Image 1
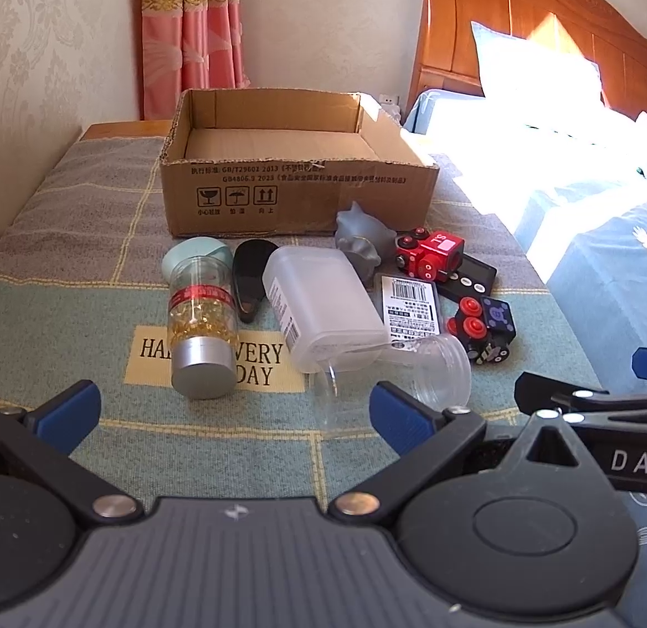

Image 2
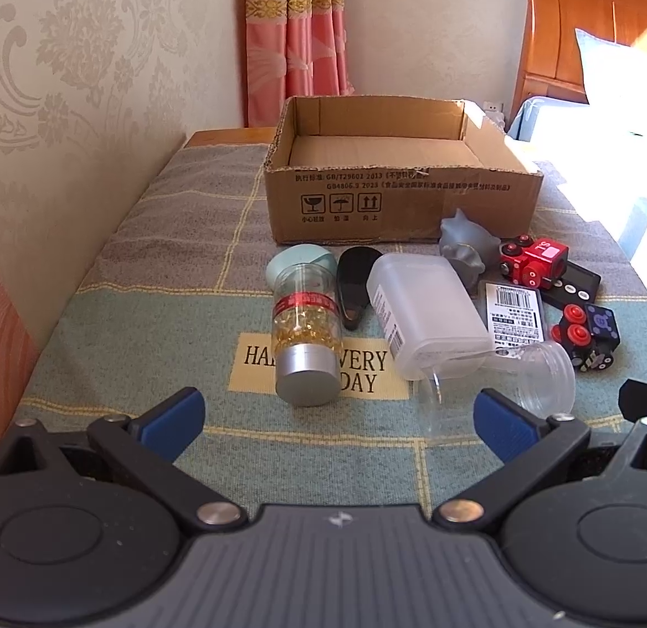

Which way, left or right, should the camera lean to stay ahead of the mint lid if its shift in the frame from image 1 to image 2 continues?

right

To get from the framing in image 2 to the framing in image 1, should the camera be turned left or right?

right

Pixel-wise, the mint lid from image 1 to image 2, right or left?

right

